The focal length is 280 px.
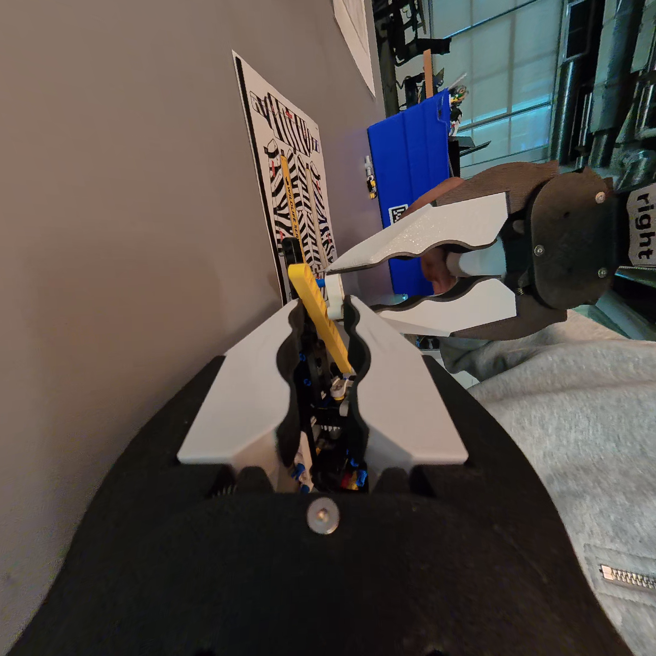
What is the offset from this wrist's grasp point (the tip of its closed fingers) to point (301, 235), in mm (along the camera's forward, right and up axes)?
(42, -19, 51)

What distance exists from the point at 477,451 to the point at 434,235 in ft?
0.371

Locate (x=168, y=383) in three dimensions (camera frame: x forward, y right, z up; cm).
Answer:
(9.6, -5.6, -2.0)

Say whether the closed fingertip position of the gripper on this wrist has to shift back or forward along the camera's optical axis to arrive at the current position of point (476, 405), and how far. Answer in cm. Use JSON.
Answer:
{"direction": "back", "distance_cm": 7.6}

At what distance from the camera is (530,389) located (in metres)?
0.308

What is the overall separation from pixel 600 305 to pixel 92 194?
15.620ft

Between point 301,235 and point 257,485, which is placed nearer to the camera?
point 257,485

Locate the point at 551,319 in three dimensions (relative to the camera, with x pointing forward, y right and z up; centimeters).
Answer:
(16.2, 13.1, 0.5)

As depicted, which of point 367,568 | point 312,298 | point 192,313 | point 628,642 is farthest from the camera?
point 628,642

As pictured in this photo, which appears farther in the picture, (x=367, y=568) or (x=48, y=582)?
(x=48, y=582)

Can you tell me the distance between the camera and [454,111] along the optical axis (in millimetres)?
2062

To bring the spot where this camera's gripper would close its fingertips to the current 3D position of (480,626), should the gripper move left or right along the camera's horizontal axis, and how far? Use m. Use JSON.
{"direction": "right", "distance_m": 0.021}

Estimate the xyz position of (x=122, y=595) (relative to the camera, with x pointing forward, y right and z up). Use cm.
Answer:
(4.1, -3.1, -4.0)

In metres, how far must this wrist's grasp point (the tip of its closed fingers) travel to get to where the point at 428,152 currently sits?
0.348

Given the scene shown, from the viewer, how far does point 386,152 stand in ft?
1.306

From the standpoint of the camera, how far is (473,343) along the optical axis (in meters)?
0.395

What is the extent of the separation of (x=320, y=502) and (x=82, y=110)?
0.119 metres

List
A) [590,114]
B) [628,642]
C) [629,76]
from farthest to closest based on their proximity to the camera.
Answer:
[590,114]
[629,76]
[628,642]

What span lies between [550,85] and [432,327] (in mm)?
7518

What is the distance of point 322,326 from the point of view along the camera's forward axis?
0.153 metres

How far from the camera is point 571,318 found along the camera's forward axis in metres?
0.347

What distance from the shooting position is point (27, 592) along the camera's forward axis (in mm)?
62

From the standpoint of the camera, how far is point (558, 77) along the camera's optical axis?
14.934 feet

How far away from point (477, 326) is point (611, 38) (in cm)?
583.9

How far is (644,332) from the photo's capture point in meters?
2.730

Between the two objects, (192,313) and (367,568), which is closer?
(367,568)

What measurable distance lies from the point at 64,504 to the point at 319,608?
0.071m
